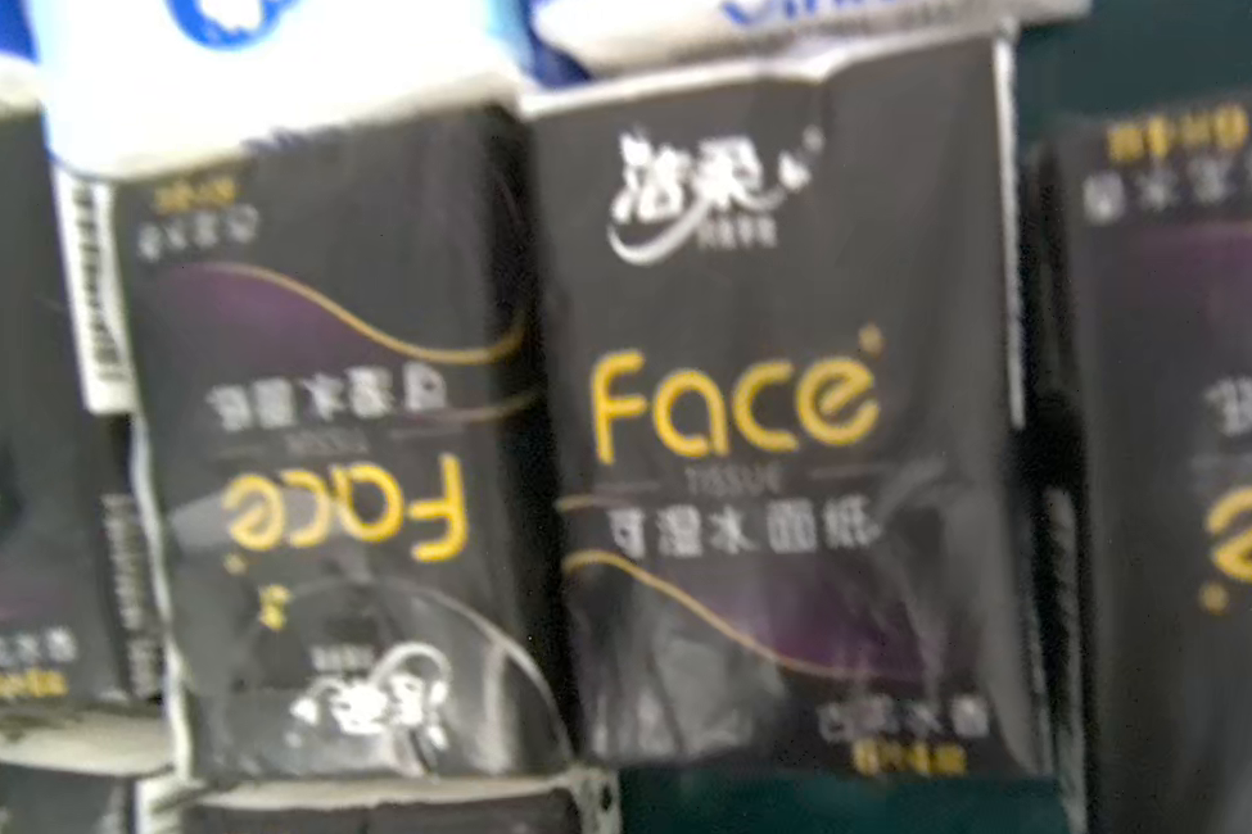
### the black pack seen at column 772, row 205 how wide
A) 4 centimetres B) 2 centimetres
A

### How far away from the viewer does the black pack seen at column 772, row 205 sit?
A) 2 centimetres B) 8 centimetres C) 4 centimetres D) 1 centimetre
B

